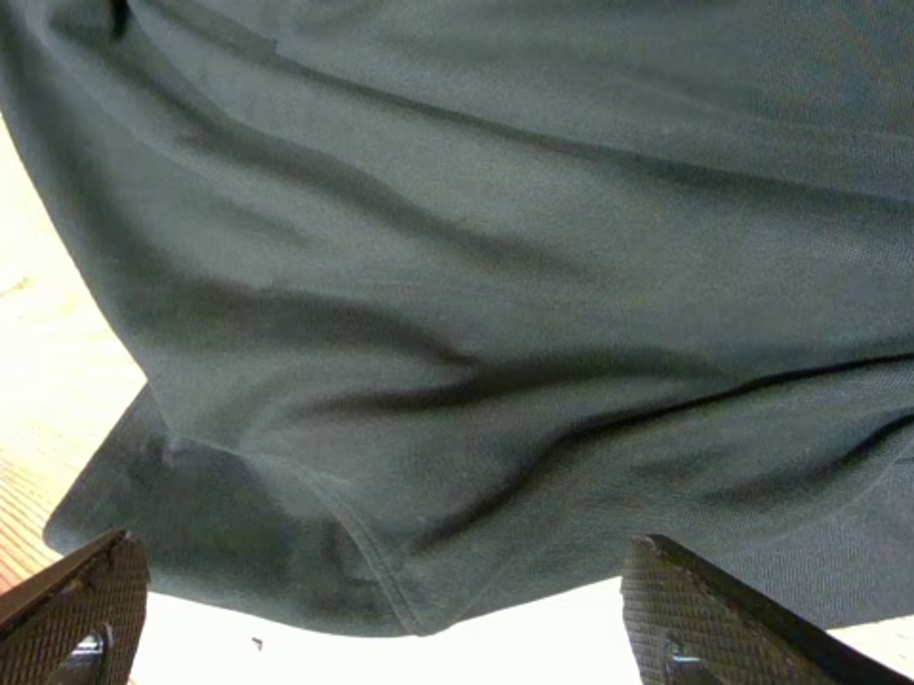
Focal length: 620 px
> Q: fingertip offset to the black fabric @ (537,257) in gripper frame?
Right 0.058 m; up 0.002 m; forward 0.155 m.
